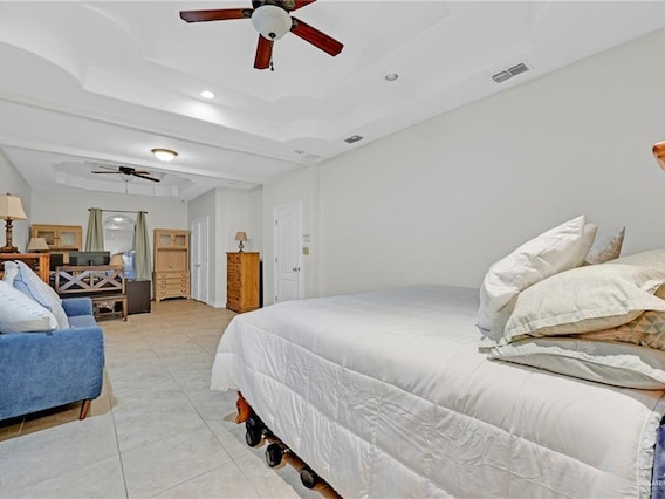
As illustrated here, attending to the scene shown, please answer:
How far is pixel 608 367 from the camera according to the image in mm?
813

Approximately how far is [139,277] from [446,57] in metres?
7.62

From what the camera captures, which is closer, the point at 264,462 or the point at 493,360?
the point at 493,360

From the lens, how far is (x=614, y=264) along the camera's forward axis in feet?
3.49

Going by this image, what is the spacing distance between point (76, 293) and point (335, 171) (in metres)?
4.68

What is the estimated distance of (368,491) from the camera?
3.90 ft

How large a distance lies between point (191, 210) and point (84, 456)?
710cm

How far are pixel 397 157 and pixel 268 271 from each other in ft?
10.7

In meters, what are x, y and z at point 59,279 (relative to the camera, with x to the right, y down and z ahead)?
(-4.28, 0.47, 5.18)

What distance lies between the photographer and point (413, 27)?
2.46m

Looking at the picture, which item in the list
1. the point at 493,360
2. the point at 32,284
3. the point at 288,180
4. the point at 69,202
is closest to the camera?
the point at 493,360

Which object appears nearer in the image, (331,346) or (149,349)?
(331,346)

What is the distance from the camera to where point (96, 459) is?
180cm

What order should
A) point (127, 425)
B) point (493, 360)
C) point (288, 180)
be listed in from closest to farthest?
point (493, 360) < point (127, 425) < point (288, 180)

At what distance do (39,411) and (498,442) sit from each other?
9.29ft

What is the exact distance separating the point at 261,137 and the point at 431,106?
191cm

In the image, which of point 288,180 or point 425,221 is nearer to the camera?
point 425,221

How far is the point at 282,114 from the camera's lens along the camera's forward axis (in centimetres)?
381

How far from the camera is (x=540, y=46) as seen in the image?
2299mm

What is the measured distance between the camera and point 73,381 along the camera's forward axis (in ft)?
7.12

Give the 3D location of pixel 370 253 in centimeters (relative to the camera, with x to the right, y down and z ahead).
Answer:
(47, 5, 411)

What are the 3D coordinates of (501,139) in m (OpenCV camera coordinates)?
(1.47, -0.95, 2.90)

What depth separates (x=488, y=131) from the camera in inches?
118
